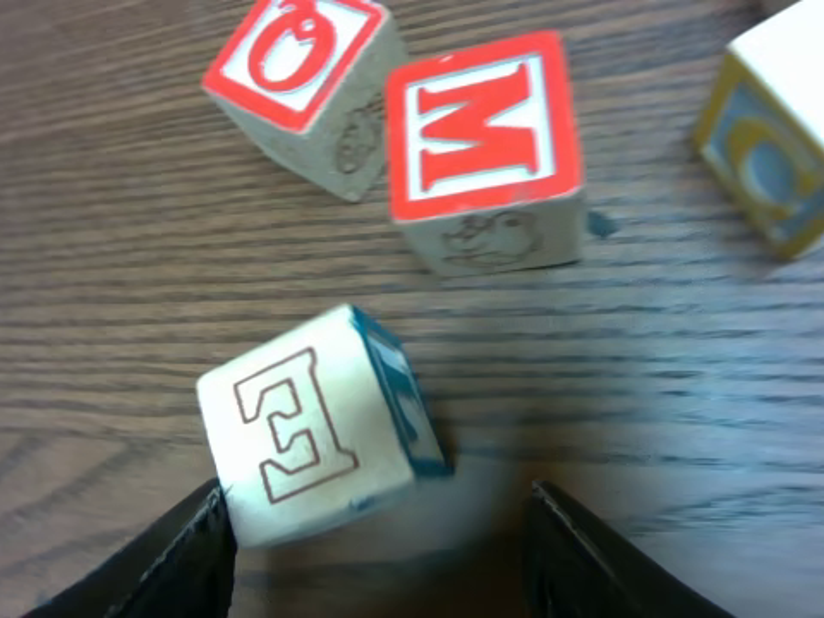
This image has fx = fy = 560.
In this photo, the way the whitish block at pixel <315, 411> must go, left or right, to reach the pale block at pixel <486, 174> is right.
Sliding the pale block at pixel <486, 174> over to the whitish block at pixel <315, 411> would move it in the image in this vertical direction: down.
